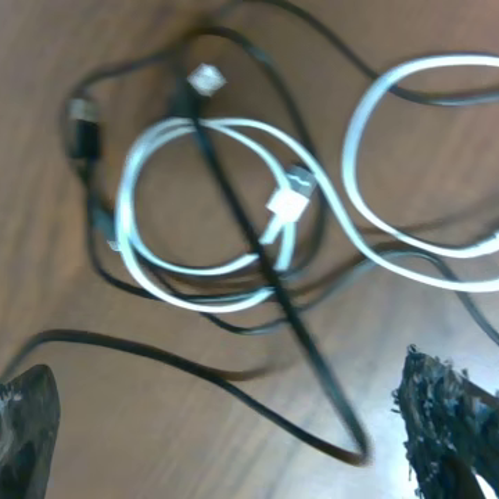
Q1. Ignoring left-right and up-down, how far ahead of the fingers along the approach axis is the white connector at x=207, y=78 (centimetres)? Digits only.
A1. 18.2

